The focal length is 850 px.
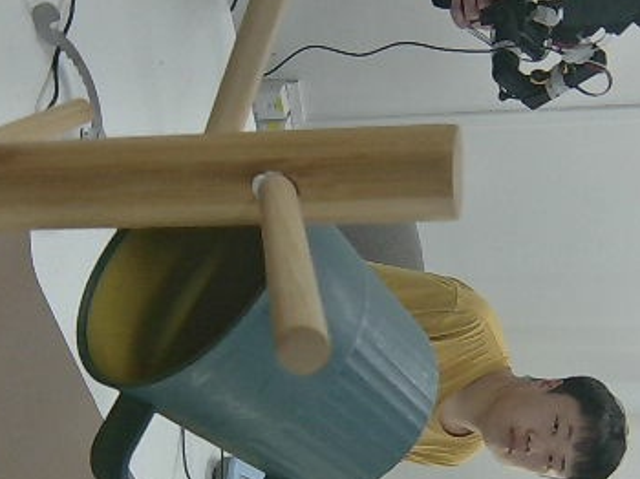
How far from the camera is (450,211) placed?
209 millimetres

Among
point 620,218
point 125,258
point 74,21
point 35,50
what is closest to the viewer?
point 125,258

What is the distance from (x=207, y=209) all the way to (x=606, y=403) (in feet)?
4.635

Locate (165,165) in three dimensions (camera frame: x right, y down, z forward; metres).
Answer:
(-0.040, -0.019, 0.224)

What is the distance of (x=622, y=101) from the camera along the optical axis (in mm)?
2421

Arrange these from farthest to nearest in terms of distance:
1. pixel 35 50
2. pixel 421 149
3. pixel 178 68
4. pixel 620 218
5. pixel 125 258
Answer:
pixel 620 218 → pixel 178 68 → pixel 35 50 → pixel 125 258 → pixel 421 149

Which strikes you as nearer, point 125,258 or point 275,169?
point 275,169

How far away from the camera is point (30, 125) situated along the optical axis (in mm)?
304

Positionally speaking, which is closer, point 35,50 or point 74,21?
point 35,50

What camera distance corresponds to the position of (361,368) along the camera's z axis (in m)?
0.265

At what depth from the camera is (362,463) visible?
287 millimetres

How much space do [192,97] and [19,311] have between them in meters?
0.569

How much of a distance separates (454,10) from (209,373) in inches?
41.44

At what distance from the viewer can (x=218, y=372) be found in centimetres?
24.2

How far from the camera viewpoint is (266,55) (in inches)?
9.25

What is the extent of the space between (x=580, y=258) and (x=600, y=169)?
31.7 cm

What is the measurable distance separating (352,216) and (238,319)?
0.154ft

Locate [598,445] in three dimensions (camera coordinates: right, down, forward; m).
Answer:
(0.492, 0.362, 1.457)

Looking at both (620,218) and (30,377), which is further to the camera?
(620,218)

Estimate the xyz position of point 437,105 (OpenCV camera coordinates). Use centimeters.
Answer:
(35.0, -39.6, 255.8)

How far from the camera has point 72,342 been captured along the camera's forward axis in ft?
2.507

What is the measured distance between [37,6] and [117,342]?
541mm

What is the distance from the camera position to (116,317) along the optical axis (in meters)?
0.274
